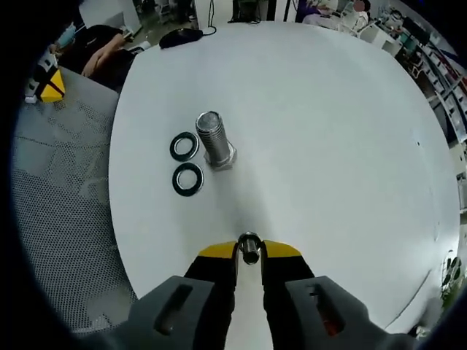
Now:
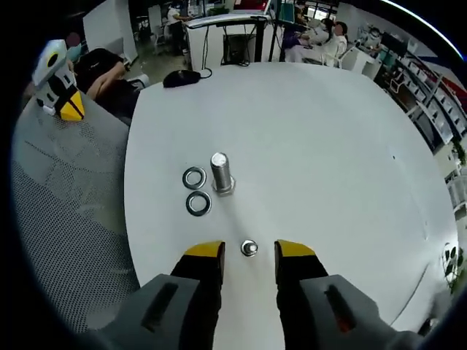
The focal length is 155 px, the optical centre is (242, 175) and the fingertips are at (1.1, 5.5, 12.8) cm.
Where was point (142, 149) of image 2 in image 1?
[130, 116]
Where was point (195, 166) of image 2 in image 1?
[188, 131]
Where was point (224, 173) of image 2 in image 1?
[218, 141]
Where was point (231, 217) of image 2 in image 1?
[226, 198]
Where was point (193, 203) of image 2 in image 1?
[181, 179]
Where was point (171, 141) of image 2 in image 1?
[162, 103]
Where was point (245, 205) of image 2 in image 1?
[246, 182]
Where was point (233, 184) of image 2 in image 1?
[233, 154]
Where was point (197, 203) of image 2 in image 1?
[186, 179]
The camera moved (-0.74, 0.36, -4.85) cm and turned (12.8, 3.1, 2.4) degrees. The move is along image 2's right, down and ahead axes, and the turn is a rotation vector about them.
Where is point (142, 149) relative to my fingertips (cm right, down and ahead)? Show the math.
Match in image 1: (130, 116)
Lens distortion: too large to triangulate
Depth by eye: about 24.4 cm
Right of the camera: about -18.7 cm
Down from the camera: about -5.0 cm
Offset = (right, down, depth) - fingertips = (-18.7, -5.0, 24.4) - (1.1, 5.5, 12.8) = (-19.8, -10.5, 11.6) cm
If I closed now, would that point be between the fingertips? no
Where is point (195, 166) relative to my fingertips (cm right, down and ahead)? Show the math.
Match in image 1: (188, 131)
Lens distortion: too large to triangulate
Depth by eye: about 22.7 cm
Right of the camera = (x - centre x) * depth / focal length = (195 - 242) * 22.7 / 155 = -6.9 cm
Down from the camera = (y - centre y) * depth / focal length = (166 - 175) * 22.7 / 155 = -1.3 cm
Offset = (right, down, depth) - fingertips = (-6.9, -1.3, 22.7) - (1.1, 5.5, 12.8) = (-8.0, -6.8, 9.9) cm
If I closed now, would that point be between the fingertips? no
